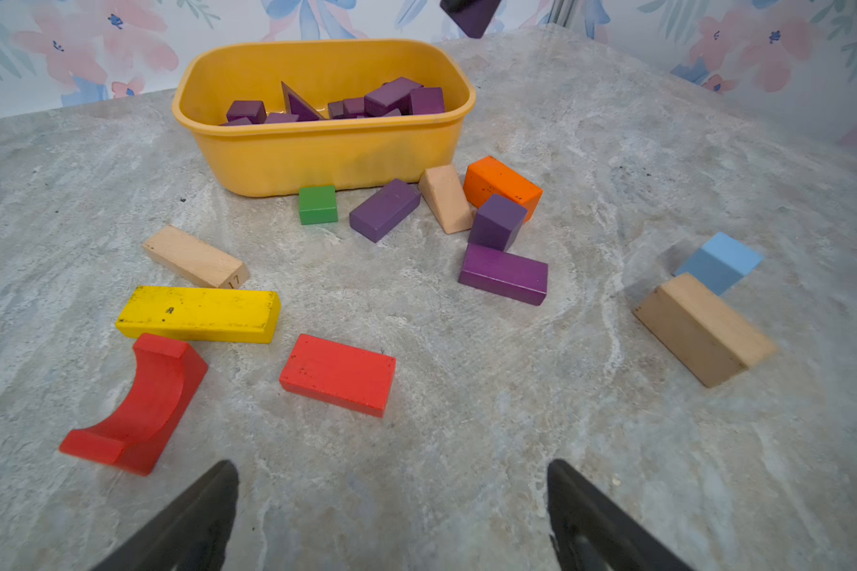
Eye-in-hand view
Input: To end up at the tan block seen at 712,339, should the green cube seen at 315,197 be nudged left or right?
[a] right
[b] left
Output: [a]
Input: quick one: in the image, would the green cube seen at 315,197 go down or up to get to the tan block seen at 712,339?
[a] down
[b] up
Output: [a]
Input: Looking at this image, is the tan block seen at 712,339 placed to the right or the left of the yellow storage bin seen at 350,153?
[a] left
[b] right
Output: [b]
